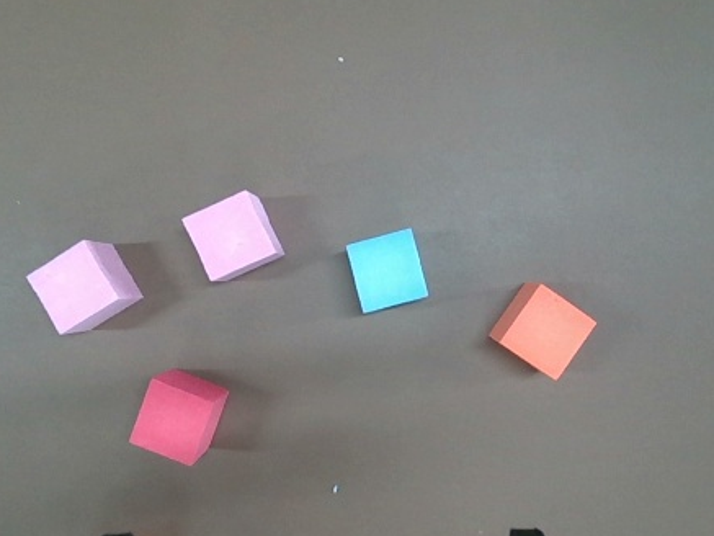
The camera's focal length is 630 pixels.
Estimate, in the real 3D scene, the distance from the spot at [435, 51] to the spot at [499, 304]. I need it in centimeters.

About 24.2 cm

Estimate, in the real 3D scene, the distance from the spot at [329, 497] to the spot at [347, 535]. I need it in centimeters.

About 4.1 cm

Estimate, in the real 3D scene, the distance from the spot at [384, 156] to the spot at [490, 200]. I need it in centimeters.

About 10.7 cm

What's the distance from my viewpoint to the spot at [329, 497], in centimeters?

About 59.6 cm

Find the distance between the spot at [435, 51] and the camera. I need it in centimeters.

About 59.8 cm

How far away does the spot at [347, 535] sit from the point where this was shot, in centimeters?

About 59.4 cm

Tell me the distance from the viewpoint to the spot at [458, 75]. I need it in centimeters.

About 59.7 cm

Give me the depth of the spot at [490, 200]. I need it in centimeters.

About 59.3 cm

